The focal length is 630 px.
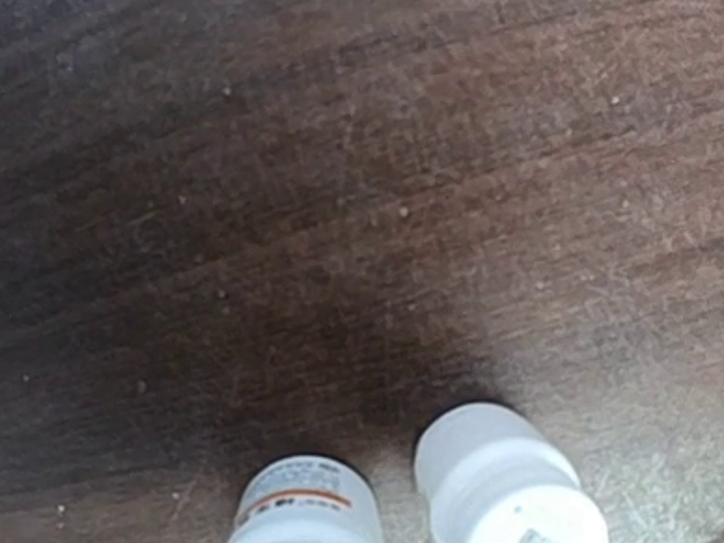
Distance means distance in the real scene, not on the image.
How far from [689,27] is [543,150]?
5.6cm

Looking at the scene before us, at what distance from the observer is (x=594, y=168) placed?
14.0 centimetres

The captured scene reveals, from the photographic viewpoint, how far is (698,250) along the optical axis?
0.142 m

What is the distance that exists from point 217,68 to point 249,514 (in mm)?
97

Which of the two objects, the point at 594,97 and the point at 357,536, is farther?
the point at 594,97

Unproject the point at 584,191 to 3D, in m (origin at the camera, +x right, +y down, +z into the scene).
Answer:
(0.052, -0.019, 0.140)

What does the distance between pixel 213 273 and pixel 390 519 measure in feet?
0.232

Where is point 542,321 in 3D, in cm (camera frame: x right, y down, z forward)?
(4.1, 1.1, 14.1)

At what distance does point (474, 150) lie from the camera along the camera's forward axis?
0.139 metres

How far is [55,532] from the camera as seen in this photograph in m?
0.137

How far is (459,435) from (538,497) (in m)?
0.032

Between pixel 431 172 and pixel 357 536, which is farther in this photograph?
pixel 431 172

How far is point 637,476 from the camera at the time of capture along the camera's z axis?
14.3 cm

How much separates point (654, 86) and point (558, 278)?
0.178 ft

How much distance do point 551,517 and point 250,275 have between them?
0.081 m

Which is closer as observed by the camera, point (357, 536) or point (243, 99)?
point (357, 536)

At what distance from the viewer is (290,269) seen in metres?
0.138

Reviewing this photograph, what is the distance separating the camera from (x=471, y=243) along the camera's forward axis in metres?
0.139

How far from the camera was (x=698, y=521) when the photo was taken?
14.4cm

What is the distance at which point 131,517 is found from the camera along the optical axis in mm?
138

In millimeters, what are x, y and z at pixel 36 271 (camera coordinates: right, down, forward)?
(-77, 0, 135)
